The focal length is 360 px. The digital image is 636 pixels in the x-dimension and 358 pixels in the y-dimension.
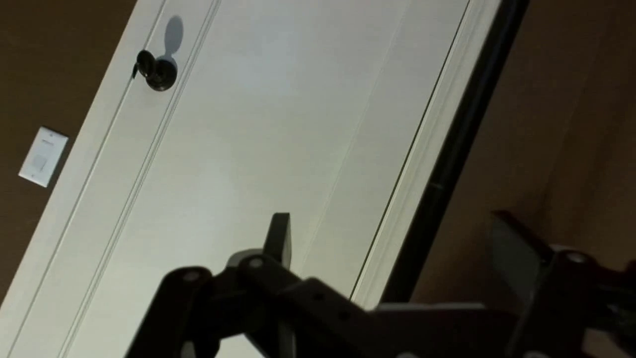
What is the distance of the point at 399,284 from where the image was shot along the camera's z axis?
25.16 inches

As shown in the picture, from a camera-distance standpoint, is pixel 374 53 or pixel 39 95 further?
pixel 39 95

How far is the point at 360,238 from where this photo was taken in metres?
0.67

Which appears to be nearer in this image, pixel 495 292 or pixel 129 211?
pixel 495 292

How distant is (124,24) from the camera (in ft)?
2.60

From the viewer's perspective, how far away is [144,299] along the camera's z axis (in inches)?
28.32

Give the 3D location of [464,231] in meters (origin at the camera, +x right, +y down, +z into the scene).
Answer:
(0.259, 0.090, 0.657)

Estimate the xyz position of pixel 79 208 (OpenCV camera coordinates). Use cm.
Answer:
(-50.0, 5.6, 75.8)

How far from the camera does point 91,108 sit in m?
0.78

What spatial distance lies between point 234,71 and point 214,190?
244mm

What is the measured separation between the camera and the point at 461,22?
687 millimetres

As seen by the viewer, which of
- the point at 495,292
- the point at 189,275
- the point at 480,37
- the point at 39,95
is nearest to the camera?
the point at 189,275

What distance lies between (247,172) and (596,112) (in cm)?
62.2

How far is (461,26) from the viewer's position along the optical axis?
68.7 centimetres

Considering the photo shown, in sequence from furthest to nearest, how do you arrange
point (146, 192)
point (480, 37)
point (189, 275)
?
1. point (146, 192)
2. point (480, 37)
3. point (189, 275)

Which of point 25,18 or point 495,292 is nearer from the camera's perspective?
point 495,292

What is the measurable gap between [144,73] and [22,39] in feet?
1.14

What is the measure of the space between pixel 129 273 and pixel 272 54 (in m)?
0.52

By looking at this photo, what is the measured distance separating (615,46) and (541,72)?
110mm

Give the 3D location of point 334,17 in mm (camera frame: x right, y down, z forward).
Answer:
(27, -325, 723)

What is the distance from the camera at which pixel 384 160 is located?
68.0 centimetres

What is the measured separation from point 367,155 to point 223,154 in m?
0.29

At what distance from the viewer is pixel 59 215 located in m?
0.76
